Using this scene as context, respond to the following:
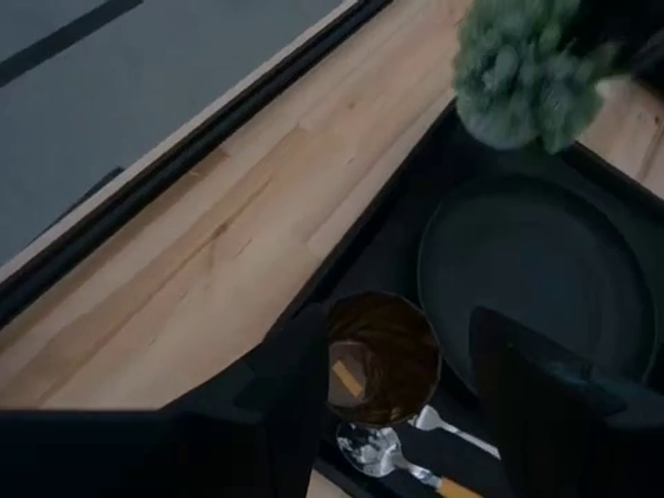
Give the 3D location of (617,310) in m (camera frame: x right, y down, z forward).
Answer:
(0.297, 0.064, 0.440)

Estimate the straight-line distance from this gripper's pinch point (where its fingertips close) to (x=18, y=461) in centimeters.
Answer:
8.4

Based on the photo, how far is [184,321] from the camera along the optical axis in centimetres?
39.1

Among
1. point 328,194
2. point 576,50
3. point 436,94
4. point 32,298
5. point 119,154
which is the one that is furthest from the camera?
point 119,154

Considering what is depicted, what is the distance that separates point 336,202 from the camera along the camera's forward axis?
0.45 metres

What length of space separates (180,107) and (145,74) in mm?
171

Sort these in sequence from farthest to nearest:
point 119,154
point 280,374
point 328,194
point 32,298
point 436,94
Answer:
point 119,154, point 436,94, point 328,194, point 32,298, point 280,374

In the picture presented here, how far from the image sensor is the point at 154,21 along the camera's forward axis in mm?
1614

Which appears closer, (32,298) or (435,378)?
(435,378)

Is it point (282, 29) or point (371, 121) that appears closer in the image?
point (371, 121)

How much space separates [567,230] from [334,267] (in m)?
0.27

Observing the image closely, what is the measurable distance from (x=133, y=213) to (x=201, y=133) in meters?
0.10

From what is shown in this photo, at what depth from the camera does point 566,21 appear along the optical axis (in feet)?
1.12

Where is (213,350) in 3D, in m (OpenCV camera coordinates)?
(-0.099, 0.086, 0.385)

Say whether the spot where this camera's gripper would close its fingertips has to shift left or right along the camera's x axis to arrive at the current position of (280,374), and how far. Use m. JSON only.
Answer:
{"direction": "left", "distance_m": 0.027}

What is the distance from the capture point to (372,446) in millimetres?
362

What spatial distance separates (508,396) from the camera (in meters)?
0.08

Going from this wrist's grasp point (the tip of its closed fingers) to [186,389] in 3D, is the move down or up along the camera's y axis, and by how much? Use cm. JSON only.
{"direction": "down", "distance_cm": 9.4}

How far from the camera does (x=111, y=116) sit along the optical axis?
4.744 ft

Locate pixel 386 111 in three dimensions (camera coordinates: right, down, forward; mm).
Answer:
(63, -157, 509)

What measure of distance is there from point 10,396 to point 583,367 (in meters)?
0.41

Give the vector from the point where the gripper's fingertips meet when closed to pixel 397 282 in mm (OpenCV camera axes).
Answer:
(45, 12, 319)

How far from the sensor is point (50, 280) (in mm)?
384

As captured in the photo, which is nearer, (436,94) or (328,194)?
(328,194)

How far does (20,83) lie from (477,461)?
166.6cm

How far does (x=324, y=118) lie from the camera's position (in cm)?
49.1

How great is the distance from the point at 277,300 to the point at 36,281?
0.629 ft
